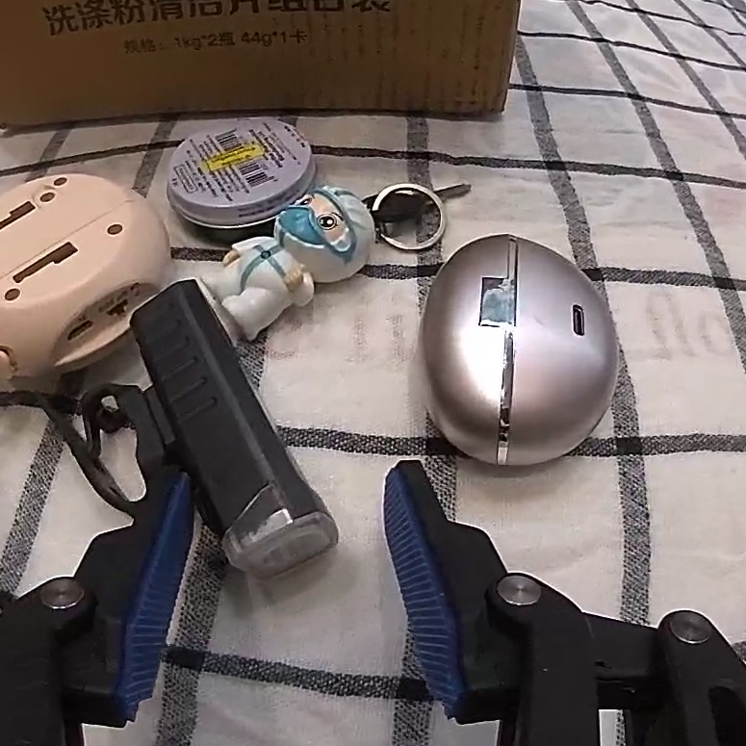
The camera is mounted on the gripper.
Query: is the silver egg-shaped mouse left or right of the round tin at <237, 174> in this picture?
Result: right
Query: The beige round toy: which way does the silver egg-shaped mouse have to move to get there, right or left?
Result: left
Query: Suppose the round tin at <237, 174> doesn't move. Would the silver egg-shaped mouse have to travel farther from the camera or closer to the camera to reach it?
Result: farther
